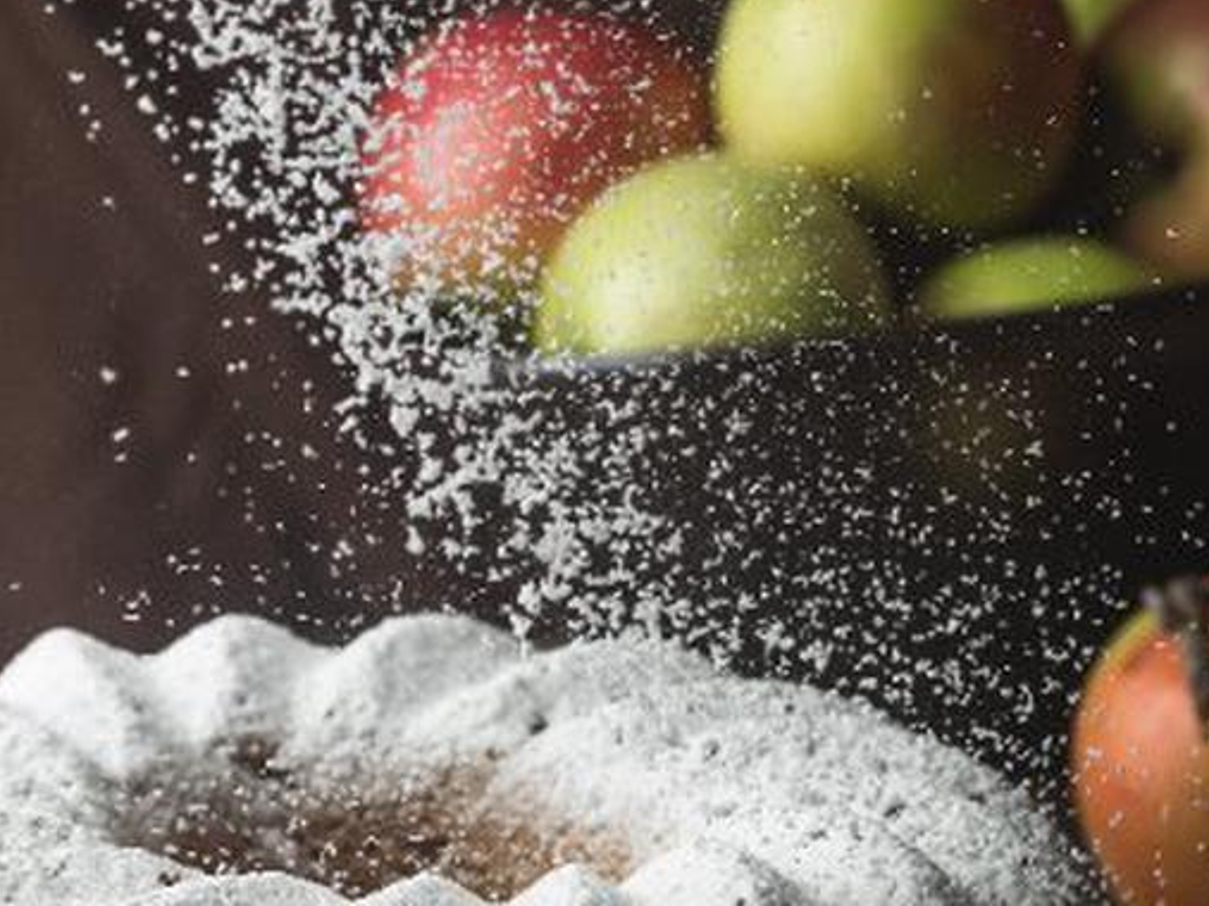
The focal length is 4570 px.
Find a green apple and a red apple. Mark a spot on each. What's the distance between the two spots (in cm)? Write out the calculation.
Green apple: pixel (709, 263), depth ≈ 88.6 cm
Red apple: pixel (516, 139), depth ≈ 90.3 cm
Offset across the image ≈ 4.4 cm
Depth offset = 90.3 − 88.6 = 1.7 cm
Total distance = √(offset across the image² + depth offset²) = √(4.4² + 1.7²) = 4.7 cm
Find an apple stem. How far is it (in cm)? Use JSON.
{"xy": [1191, 642], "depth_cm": 87.6}
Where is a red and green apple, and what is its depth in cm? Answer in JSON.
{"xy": [904, 60], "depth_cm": 88.8}
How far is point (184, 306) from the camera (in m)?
0.932
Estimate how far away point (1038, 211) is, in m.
0.889
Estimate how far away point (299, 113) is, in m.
0.922
